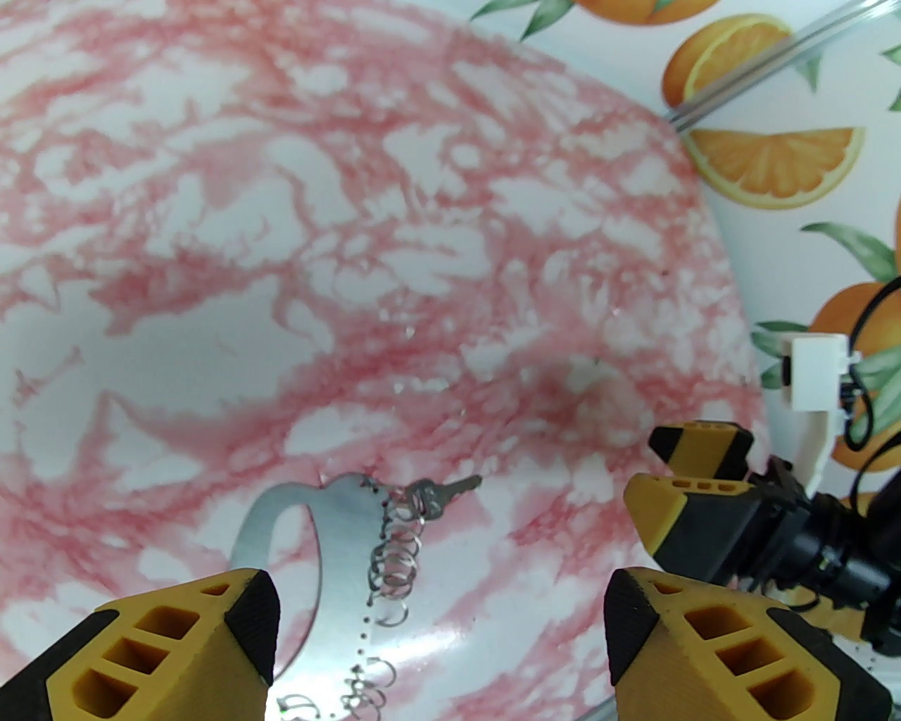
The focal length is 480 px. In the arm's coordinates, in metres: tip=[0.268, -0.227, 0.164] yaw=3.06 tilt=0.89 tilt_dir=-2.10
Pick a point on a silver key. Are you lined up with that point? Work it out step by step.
Silver key: pixel (426, 496)
Spot straight below the gripper: (272, 534)
Gap right in the picture ≈ 0.091 m
Gap up in the picture ≈ 0.024 m
Picture right, in the arm's axes = (cos(yaw), sin(yaw)) = (cos(3.06), sin(3.06)) = (-0.997, 0.082)
Picture up, in the arm's axes = (-sin(yaw), cos(yaw)) = (-0.082, -0.997)
Move = gap right * picture right + gap up * picture up = 0.091 * (-0.997, 0.082) + 0.024 * (-0.082, -0.997) = (-0.093, -0.016) m
New position = tip + move = (0.268, -0.227) + (-0.093, -0.016) = (0.175, -0.243) m
Distance to move = sqrt((-0.093)^2 + (-0.016)^2) = 0.094 m
Lined up (within 0.02 m)? 0.094 >= 0.02, so no
